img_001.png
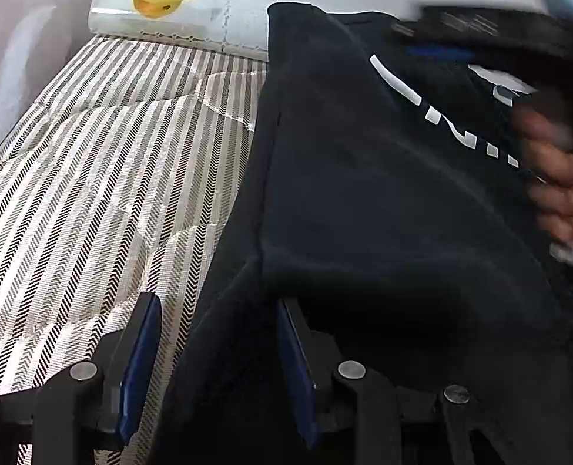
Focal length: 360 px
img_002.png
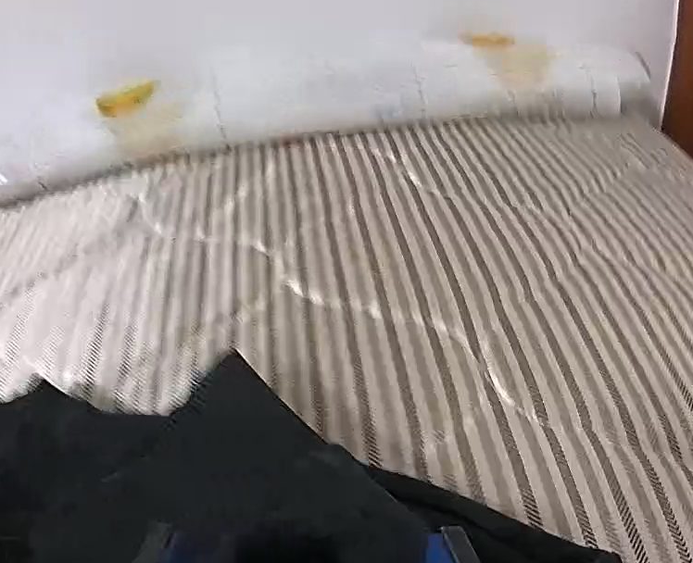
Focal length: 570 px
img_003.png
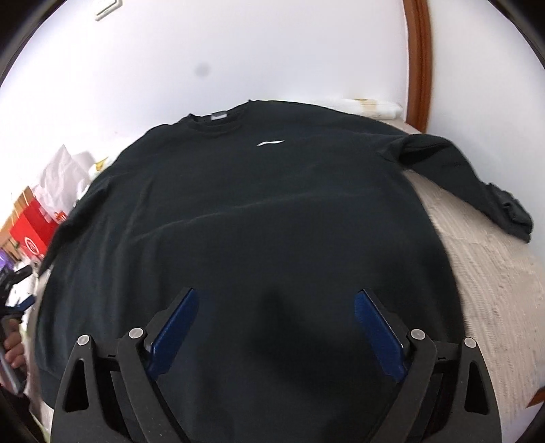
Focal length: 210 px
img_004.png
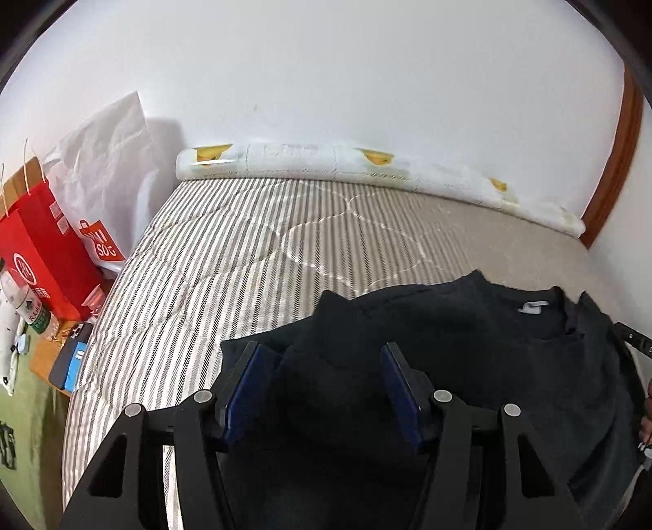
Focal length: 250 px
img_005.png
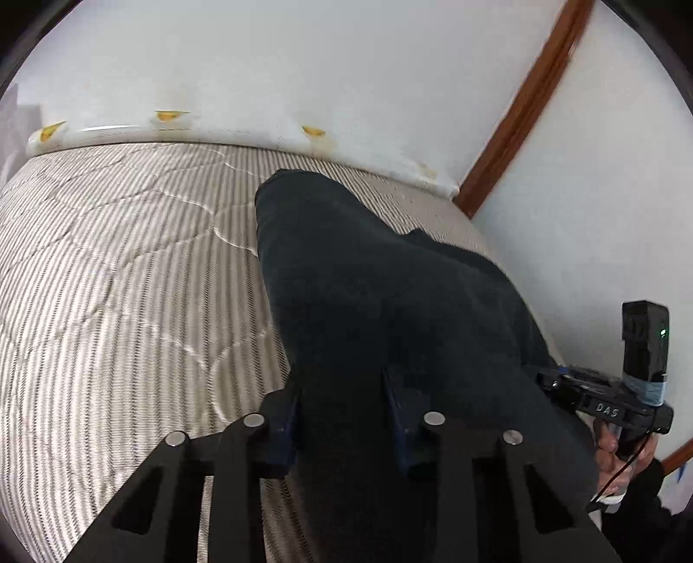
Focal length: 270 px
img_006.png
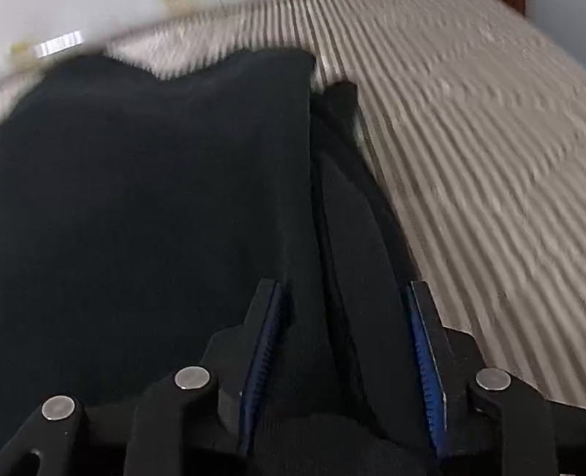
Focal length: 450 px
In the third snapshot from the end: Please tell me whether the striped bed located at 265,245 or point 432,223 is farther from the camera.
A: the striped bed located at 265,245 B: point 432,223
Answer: B
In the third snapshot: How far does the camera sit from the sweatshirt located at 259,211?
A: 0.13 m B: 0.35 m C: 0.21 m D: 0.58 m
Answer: C
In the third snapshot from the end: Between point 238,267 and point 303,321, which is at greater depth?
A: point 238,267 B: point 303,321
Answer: A
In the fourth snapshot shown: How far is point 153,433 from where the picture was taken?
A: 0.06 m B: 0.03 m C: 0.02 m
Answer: A
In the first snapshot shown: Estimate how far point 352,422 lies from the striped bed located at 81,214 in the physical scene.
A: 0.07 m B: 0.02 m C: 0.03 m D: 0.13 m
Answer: D
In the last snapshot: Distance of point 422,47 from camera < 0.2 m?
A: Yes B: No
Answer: B
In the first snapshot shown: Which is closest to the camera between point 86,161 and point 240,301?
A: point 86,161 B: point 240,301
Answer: B
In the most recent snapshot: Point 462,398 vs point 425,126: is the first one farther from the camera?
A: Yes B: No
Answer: B
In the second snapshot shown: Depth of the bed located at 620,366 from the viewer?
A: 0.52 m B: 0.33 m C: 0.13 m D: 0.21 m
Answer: D
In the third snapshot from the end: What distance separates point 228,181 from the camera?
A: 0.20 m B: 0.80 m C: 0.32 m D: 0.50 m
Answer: C
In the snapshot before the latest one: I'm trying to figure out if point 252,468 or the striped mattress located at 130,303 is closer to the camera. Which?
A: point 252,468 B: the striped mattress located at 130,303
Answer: A
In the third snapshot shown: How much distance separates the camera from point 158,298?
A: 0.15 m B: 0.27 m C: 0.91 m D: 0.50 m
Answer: A
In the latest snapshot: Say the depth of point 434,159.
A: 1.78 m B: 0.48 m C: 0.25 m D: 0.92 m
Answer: C
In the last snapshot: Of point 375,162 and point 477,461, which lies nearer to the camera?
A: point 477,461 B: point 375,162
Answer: A
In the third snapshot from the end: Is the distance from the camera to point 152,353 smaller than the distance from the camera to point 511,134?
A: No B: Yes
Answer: B
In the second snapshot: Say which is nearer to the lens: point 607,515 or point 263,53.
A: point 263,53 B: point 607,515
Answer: B
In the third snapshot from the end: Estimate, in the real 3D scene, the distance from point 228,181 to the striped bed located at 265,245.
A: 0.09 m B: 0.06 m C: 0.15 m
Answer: C
